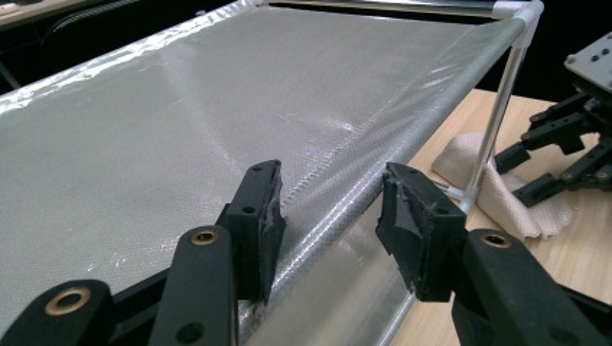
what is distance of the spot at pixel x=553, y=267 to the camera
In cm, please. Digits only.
27
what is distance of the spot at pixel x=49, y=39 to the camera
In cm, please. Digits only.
81
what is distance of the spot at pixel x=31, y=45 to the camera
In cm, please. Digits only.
167
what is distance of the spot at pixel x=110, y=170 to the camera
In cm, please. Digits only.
19
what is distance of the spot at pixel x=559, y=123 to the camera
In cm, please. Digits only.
30
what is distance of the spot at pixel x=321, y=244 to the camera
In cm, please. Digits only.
9
